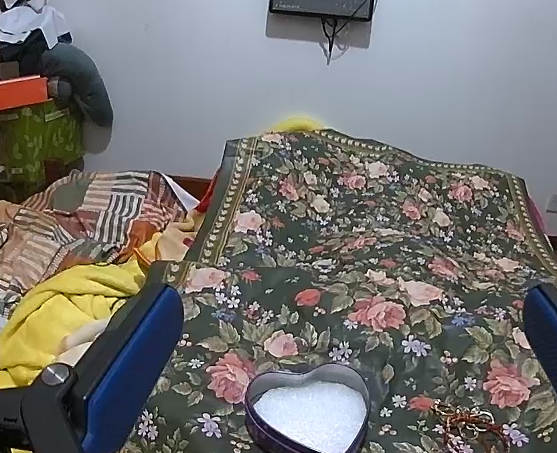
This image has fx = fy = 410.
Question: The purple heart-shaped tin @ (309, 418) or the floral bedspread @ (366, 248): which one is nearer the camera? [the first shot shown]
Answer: The purple heart-shaped tin

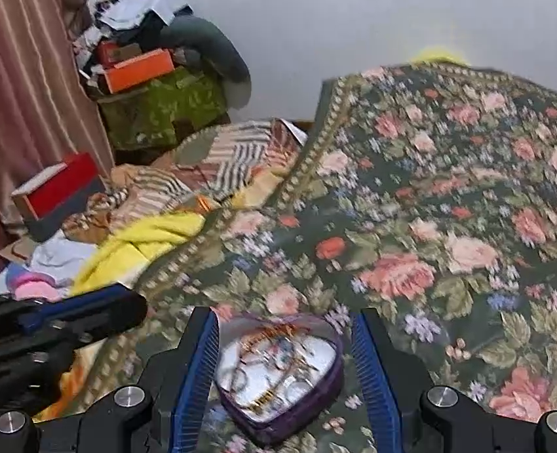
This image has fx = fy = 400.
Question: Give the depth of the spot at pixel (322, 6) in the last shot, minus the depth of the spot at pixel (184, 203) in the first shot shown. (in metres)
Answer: 0.340 m

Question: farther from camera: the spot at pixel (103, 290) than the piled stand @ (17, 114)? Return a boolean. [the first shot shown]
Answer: False

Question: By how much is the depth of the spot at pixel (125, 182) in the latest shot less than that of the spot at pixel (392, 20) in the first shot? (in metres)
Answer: 0.384 m

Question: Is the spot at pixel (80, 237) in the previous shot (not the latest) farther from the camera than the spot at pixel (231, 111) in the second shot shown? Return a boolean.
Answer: False

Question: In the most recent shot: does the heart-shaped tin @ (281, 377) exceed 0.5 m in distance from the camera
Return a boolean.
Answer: False

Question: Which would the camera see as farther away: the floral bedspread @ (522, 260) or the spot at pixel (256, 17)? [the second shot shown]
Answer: The spot at pixel (256, 17)

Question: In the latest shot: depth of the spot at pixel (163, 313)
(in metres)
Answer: 0.383 m

